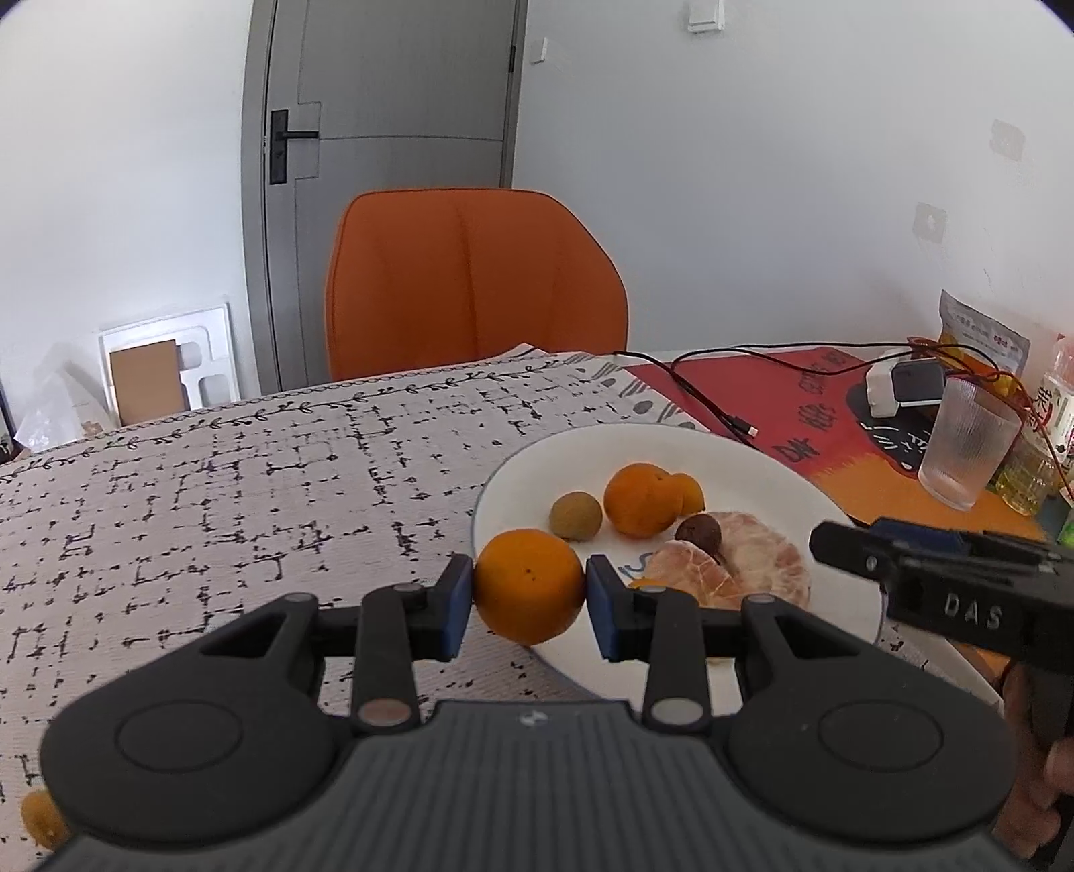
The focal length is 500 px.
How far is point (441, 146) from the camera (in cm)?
138.7
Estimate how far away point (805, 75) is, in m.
0.594
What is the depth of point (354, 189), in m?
1.329
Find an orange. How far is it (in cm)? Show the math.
Pixel: (527, 573)
Edges: (528, 529), (528, 645)
Size in pixels = 645 - 529 = 116 px
Real size ≈ 3.3 cm
Distance = focal length * real size / size in pixels = 500 * 3.3 / 116 = 14.2 cm
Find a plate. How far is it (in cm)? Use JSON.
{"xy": [740, 479], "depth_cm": 29.2}
